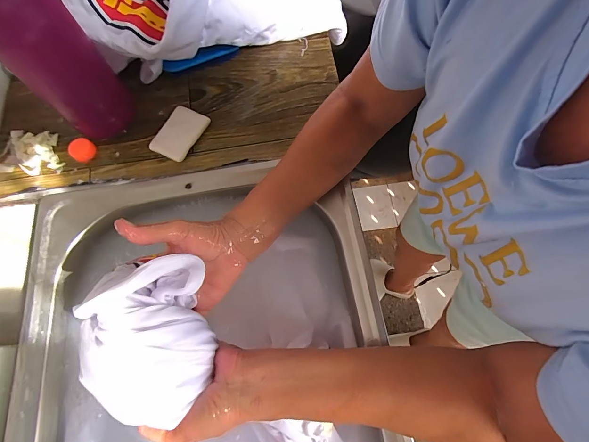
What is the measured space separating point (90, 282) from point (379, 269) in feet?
3.159

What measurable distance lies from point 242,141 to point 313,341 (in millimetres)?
275

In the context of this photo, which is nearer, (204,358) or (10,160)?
(204,358)

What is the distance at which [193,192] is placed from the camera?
0.395 m

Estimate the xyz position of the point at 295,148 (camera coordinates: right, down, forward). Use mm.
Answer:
(1, -82, 334)

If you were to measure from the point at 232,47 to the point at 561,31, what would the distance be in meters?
0.400

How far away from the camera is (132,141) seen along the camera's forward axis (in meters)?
0.414

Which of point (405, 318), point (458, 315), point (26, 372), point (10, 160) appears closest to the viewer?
point (26, 372)

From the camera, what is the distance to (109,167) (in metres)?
0.404

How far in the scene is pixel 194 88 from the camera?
0.443 meters

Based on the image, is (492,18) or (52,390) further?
(52,390)

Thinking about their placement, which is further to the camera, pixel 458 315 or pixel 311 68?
pixel 458 315

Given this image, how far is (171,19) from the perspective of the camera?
0.333m

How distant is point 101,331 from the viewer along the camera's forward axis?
0.243 meters

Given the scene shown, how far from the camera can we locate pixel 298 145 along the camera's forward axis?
334 mm

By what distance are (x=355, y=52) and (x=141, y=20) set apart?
2.708ft

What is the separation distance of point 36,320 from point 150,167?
0.220m

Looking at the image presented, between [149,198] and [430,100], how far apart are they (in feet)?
1.122

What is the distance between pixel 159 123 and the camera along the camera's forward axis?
427 millimetres

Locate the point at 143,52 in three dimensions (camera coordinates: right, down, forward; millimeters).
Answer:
(-178, -199, 352)

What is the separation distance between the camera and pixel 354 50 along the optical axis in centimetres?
101.2

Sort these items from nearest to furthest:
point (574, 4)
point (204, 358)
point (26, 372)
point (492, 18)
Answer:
1. point (574, 4)
2. point (492, 18)
3. point (204, 358)
4. point (26, 372)

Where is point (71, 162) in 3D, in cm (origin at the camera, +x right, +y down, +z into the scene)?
(-30.4, -7.9, 40.7)
